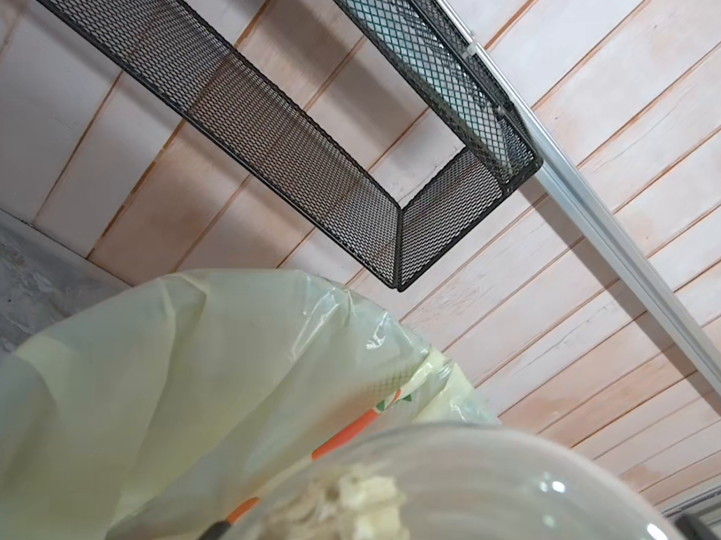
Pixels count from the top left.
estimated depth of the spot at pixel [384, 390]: 9.8 inches
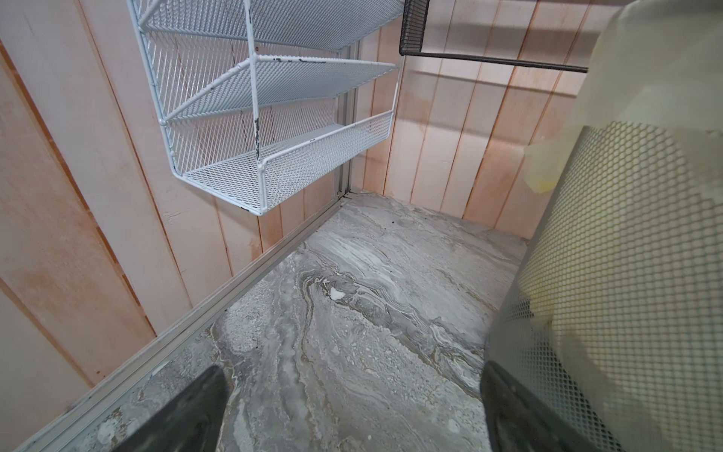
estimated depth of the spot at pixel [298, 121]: 16.8 inches
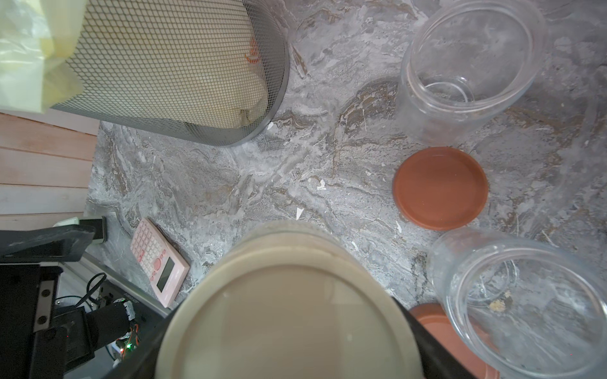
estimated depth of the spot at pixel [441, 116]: 7.1 inches
